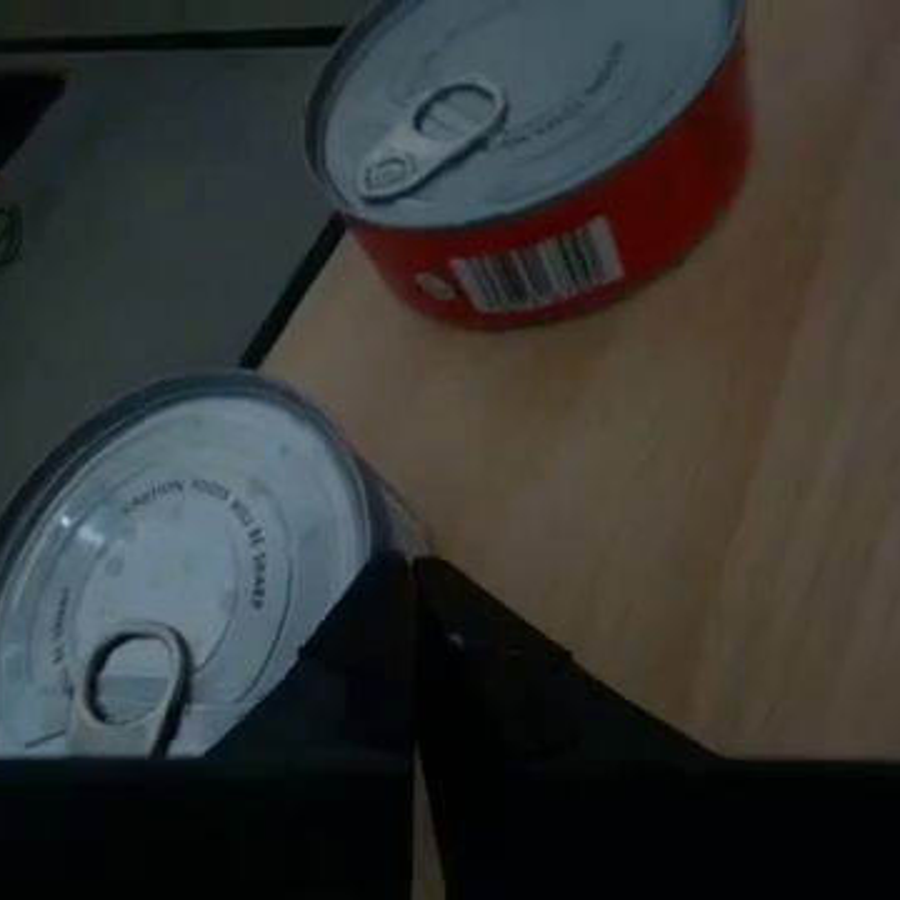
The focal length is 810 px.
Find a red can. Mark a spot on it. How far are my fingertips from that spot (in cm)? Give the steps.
Where the fingertips would meet: pixel (425, 598), depth ≈ 11.0 cm
Red can: pixel (531, 123), depth ≈ 14.4 cm
Forward = object depth − fingertip depth = 14.4 − 11.0 = 3.4 cm
Right of the fingertips ≈ 2.2 cm
Down from the fingertips ≈ -7.8 cm
Straight-line distance = √(forward² + right² + down²) = √(3.4² + 2.2² + (-7.8)²) = 8.8 cm
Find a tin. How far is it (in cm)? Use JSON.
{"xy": [203, 516], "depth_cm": 13.6}
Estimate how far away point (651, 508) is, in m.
0.138
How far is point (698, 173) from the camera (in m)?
0.140
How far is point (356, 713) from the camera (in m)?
0.064
